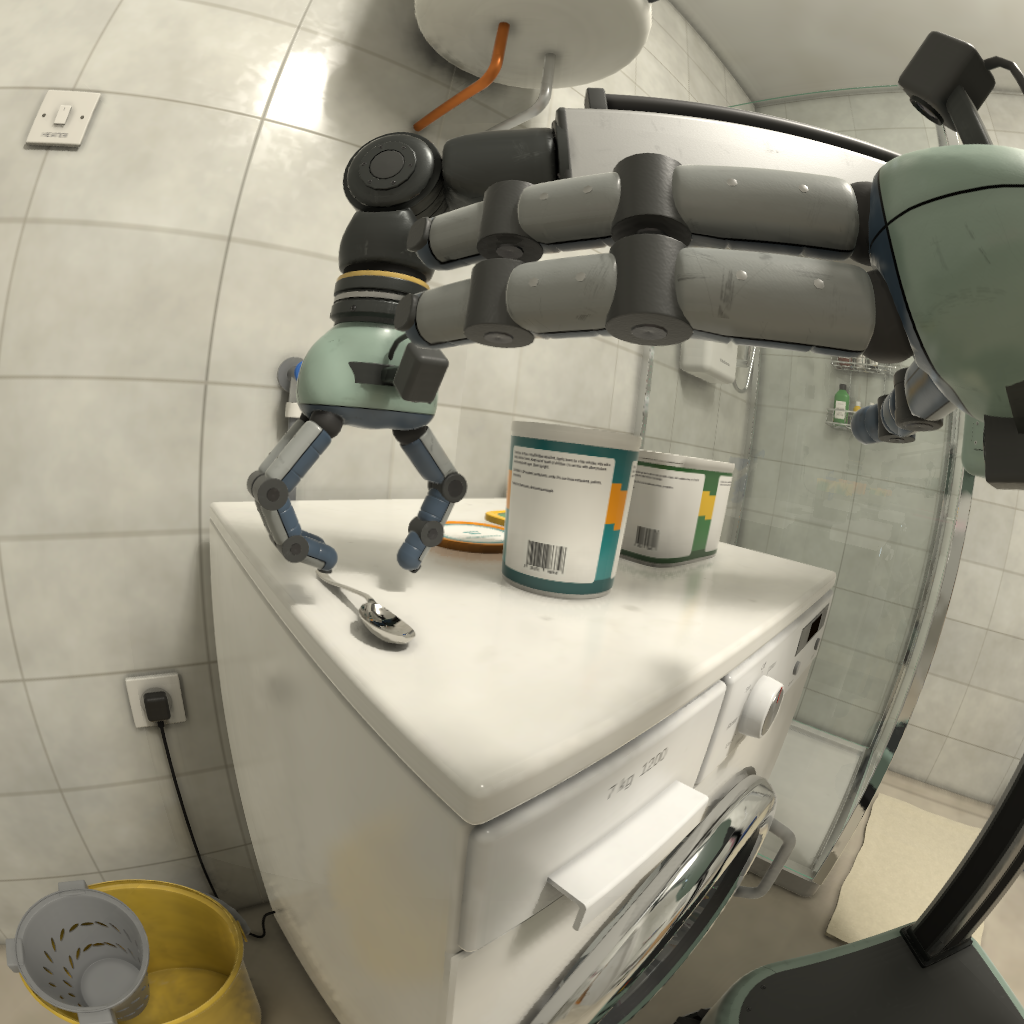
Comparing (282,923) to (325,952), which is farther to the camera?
(282,923)

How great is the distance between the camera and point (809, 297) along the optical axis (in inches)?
2.85

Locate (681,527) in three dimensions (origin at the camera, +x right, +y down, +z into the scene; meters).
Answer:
(0.173, 0.016, 0.486)

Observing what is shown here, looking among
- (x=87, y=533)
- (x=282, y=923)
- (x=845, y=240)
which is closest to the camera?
(x=845, y=240)

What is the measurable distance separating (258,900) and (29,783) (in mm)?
530

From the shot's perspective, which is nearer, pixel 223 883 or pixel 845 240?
pixel 845 240

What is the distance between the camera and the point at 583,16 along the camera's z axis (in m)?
0.45

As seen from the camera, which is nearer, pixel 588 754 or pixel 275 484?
pixel 588 754

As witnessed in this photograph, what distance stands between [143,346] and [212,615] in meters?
0.38

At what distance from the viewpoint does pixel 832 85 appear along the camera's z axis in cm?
115.9

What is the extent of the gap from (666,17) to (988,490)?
6.161ft

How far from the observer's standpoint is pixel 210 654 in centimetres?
61.5

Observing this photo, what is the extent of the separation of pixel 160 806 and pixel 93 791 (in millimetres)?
120

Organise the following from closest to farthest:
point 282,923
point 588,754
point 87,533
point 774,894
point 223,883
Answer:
point 588,754, point 87,533, point 282,923, point 223,883, point 774,894

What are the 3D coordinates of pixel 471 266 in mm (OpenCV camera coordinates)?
(-71, -428, 789)

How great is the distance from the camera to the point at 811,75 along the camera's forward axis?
1153 millimetres

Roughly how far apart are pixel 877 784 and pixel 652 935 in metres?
0.83

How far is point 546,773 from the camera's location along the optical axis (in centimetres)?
17.1

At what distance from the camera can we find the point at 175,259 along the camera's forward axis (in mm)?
478

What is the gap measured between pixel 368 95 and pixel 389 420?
2.308ft

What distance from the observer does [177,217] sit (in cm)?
46.1

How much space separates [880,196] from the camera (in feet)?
0.20

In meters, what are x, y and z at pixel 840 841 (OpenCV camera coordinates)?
(0.733, 0.736, 0.761)
